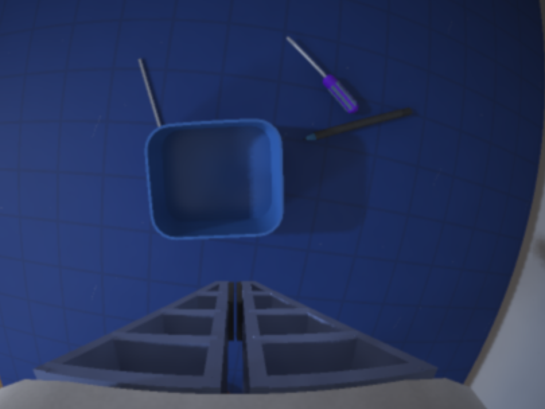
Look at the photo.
Measure the straight-line distance from pixel (x=193, y=230) to the bin at (x=214, y=179).
5.6 centimeters.
Between the pen at (x=359, y=124) and the screwdriver at (x=333, y=86), what's the distance?
4.5 centimeters.
Can you tell how far the screwdriver at (x=333, y=86) is from the camera?
28.5 centimeters.
Can you tell me which is farther away, pixel (x=542, y=298) or the pen at (x=359, y=124)?
Pixel (x=542, y=298).
Say how far pixel (x=369, y=155) is from pixel (x=144, y=43).
24.6 centimeters.
Which one is deeper in the image, pixel (x=369, y=155) or pixel (x=144, y=43)?
Pixel (x=369, y=155).
I need to know: is pixel (x=394, y=117) over 18 centimeters from the camera? Yes or no?
Yes.
Distance of the bin at (x=214, y=179) from the lens?
29.6 centimeters.
